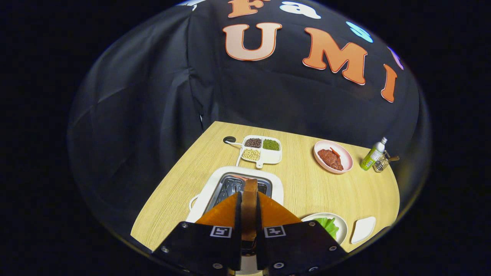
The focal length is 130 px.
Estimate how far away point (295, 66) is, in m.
0.47
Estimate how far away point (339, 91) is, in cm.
46.7
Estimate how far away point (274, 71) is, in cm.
53.6
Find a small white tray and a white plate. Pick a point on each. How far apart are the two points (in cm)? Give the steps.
Small white tray: at (270, 156), depth ≈ 44.5 cm
White plate: at (312, 217), depth ≈ 23.9 cm
Gap across the image ≈ 19.1 cm
Depth gap = 44.5 − 23.9 = 20.6 cm
Distance = √(gap across the image² + depth gap²) = √(19.1² + 20.6²) = 28.1 cm
